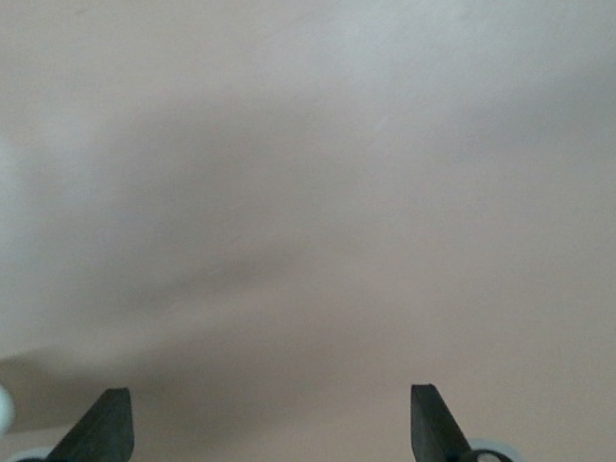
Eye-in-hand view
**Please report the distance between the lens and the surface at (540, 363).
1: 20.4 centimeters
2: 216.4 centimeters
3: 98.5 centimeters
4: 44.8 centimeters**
4

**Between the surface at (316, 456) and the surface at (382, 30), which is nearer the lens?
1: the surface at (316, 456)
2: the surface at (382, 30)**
2

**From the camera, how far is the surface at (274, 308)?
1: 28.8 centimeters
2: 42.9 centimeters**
2

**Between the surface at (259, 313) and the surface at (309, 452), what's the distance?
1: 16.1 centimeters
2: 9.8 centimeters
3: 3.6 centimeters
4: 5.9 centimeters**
1

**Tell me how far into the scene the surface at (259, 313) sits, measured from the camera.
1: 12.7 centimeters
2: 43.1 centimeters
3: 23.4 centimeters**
2

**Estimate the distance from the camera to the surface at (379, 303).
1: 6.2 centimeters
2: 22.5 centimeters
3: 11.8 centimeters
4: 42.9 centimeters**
4

